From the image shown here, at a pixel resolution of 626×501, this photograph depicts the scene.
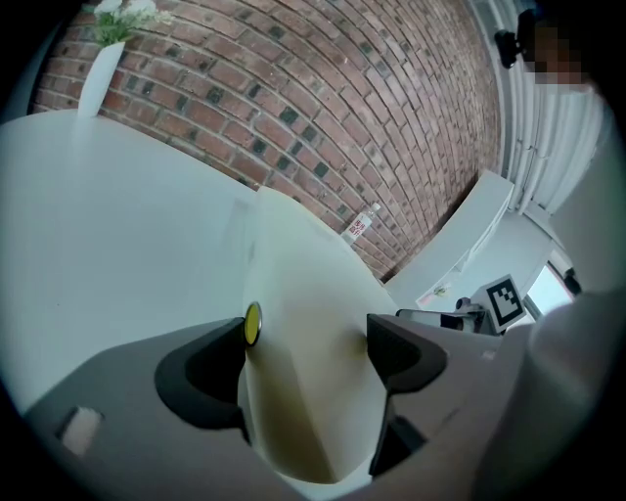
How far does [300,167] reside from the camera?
424mm

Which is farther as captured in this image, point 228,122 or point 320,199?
point 320,199

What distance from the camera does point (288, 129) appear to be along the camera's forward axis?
34.1 cm

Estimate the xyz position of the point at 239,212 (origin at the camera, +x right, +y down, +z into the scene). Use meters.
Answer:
(-0.147, -0.074, 0.281)

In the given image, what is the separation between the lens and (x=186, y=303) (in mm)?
108

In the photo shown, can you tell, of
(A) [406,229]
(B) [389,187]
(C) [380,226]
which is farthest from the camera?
(A) [406,229]

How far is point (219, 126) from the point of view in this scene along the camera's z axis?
27.8 cm

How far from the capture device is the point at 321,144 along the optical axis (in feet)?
1.29

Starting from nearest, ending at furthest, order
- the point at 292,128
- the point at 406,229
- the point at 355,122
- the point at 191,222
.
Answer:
1. the point at 191,222
2. the point at 292,128
3. the point at 355,122
4. the point at 406,229

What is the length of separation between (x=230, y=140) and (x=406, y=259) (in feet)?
4.35

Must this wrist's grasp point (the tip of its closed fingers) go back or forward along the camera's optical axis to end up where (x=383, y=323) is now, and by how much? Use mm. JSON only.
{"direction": "back", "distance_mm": 36}

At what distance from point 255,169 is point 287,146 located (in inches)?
4.44

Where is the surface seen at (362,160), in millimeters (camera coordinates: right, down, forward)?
(184, -314, 467)

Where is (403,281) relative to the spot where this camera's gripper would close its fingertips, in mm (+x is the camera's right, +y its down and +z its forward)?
(682, 191, 875)

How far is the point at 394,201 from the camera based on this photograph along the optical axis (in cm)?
63.9

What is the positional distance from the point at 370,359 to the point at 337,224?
22.36 inches

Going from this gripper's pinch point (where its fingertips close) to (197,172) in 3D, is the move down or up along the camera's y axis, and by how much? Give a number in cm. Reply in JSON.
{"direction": "up", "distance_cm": 22.8}

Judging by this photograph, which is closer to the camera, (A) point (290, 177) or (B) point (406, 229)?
(A) point (290, 177)

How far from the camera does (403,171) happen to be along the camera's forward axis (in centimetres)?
54.3

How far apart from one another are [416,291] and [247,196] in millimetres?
1142

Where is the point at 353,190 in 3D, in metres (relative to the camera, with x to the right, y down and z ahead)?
(0.164, -0.225, 0.536)

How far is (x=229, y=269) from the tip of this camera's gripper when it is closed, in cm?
13.1

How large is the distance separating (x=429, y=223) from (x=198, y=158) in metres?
1.29

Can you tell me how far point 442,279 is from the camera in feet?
2.58

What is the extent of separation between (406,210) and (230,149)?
2.734 ft

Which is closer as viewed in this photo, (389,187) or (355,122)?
(355,122)

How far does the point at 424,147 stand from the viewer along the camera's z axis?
0.49 m
